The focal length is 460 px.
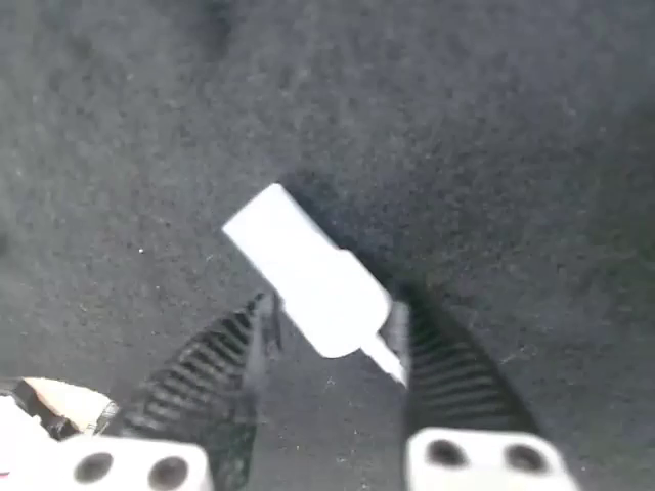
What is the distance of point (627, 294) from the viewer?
117 mm

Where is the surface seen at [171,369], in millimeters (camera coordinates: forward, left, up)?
(98, 32, -28)

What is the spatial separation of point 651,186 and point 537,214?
0.02 metres

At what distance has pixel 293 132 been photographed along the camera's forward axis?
0.364 ft

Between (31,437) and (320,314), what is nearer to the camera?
(320,314)

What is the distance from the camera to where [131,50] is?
107 mm

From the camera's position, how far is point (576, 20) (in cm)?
8.7

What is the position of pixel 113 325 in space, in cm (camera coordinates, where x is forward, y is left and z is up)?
(16.5, 7.4, -3.1)

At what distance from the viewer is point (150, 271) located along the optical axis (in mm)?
147

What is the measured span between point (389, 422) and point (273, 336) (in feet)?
0.22

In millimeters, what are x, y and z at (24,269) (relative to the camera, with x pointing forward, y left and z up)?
(158, 101, -10)

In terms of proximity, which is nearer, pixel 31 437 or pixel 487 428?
pixel 487 428

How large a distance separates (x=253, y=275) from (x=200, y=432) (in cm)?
6.0

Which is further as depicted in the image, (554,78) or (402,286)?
(402,286)

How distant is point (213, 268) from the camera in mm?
141

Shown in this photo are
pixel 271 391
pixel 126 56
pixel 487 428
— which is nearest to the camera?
pixel 487 428

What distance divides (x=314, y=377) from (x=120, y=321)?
71 mm

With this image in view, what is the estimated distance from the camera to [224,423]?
88 mm

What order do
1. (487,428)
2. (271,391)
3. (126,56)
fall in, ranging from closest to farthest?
1. (487,428)
2. (126,56)
3. (271,391)

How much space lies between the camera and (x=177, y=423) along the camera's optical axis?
0.09 meters

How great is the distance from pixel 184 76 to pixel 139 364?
0.373 feet

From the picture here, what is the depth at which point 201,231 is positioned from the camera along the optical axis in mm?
134
